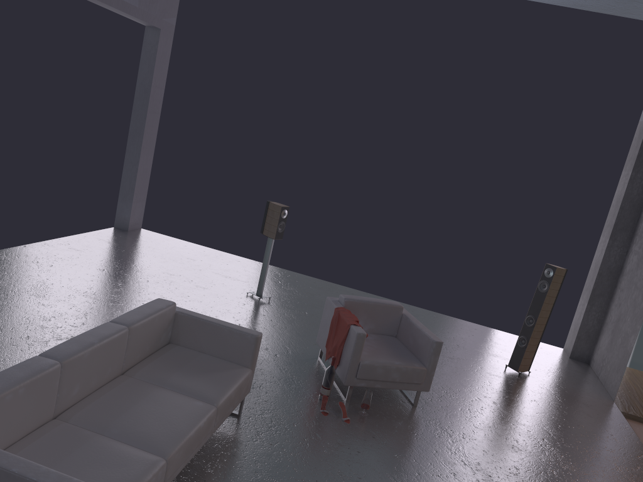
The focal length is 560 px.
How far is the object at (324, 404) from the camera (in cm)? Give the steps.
Endpoints: (324, 395), (324, 415)
True size ≈ 19.0 cm
Apparent size = 415 − 395 = 20 px
Depth = focal length × true size ÷ apparent size = 560 × 19.0 ÷ 20 = 532.0 cm
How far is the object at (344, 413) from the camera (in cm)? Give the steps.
Endpoints: (339, 401), (347, 423)
True size ≈ 21.6 cm
Apparent size = √((347 − 339)² + (423 − 401)²) = 23 px
Depth = focal length × true size ÷ apparent size = 560 × 21.6 ÷ 23 = 525.9 cm
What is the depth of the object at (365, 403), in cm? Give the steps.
Endpoints: (369, 390), (362, 415)
True size ≈ 24.3 cm
Apparent size = √((369 − 362)² + (415 − 390)²) = 26 px
Depth = focal length × true size ÷ apparent size = 560 × 24.3 ÷ 26 = 523.4 cm
